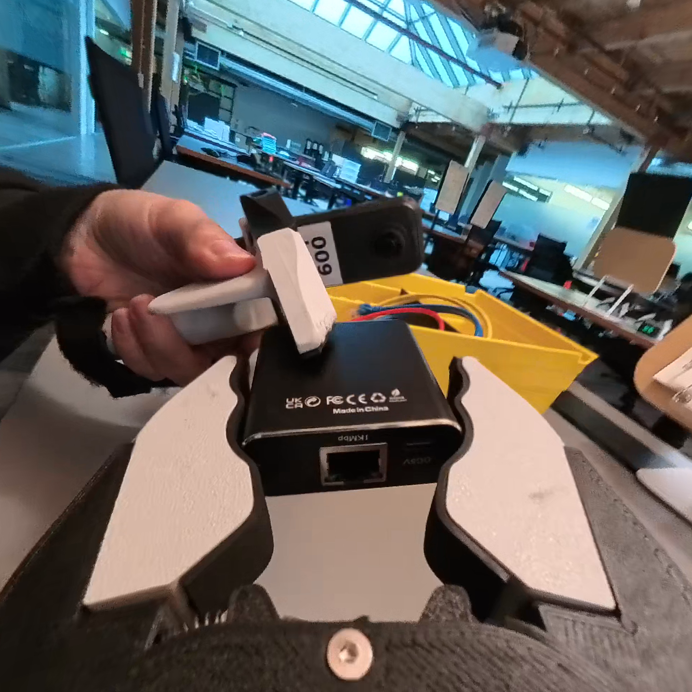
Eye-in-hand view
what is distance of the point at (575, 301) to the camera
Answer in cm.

The estimated depth of the point at (575, 301) from the camera is 200.1 cm.

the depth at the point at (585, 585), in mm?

The depth of the point at (585, 585) is 58 mm.

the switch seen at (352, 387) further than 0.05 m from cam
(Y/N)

Y.

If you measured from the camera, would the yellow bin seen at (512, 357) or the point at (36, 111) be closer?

From the camera's viewpoint, the closer of the yellow bin seen at (512, 357) and the point at (36, 111) is the yellow bin seen at (512, 357).

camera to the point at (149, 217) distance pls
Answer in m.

The camera is separated from the point at (149, 217) by 0.183 m.

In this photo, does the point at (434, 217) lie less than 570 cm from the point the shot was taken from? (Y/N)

Y.

